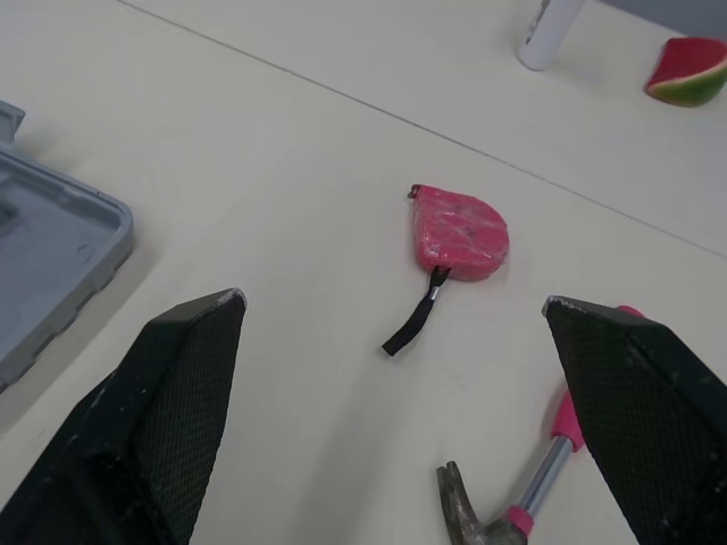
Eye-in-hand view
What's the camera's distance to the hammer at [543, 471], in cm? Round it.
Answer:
~20 centimeters
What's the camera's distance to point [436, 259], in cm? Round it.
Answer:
~25 centimeters
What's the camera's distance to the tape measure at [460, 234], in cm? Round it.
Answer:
~26 centimeters
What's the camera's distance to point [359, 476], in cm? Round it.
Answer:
~19 centimeters
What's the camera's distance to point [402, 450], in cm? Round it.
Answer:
~20 centimeters
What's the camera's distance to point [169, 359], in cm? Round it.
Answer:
~6 centimeters
